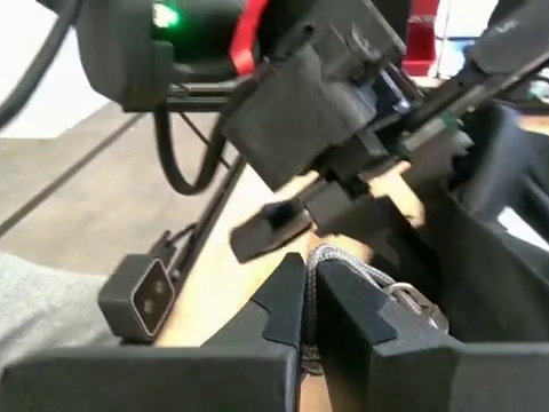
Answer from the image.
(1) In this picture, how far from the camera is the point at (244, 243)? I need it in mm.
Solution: 209
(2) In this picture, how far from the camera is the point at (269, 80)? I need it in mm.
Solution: 129
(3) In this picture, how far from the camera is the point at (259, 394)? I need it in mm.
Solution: 36
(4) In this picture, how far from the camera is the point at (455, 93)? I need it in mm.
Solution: 159
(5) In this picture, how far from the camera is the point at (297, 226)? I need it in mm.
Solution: 192
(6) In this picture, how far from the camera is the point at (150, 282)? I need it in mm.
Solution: 263
